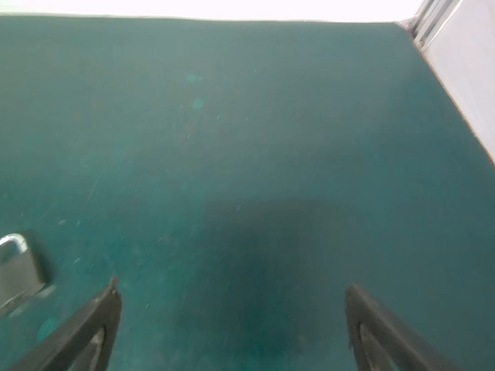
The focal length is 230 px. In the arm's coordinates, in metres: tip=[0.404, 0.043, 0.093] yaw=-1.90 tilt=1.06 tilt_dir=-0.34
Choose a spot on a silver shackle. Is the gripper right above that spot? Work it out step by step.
Silver shackle: at (16, 237)
Where the gripper would land: (230, 311)
Gap right in the image ~ -0.166 m
Gap up in the image ~ 0.048 m
Image right, in the arm's axes = (cos(yaw), sin(yaw)) = (cos(-1.90), sin(-1.90)) = (-0.323, -0.946)
Image up, in the arm's axes = (-sin(yaw), cos(yaw)) = (0.946, -0.323)
Move = gap right * image right + gap up * image up = -0.166 * (-0.323, -0.946) + 0.048 * (0.946, -0.323) = (0.099, 0.142) m
Target = tip + move = (0.404, 0.043) + (0.099, 0.142) = (0.503, 0.185) m
Distance to move = sqrt(0.099**2 + 0.142**2) = 0.173 m
Lined up (within 0.02 m)? 0.173 >= 0.02, so no
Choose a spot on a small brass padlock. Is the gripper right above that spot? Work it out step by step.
Small brass padlock: at (14, 281)
Where the gripper would land: (230, 311)
Gap right in the image ~ -0.149 m
Gap up in the image ~ 0.018 m
Image right, in the arm's axes = (cos(yaw), sin(yaw)) = (cos(-1.90), sin(-1.90)) = (-0.323, -0.946)
Image up, in the arm's axes = (-sin(yaw), cos(yaw)) = (0.946, -0.323)
Move = gap right * image right + gap up * image up = -0.149 * (-0.323, -0.946) + 0.018 * (0.946, -0.323) = (0.065, 0.135) m
Target = tip + move = (0.404, 0.043) + (0.065, 0.135) = (0.469, 0.178) m
Distance to move = sqrt(0.065**2 + 0.135**2) = 0.150 m
Lined up (within 0.02 m)? 0.150 >= 0.02, so no
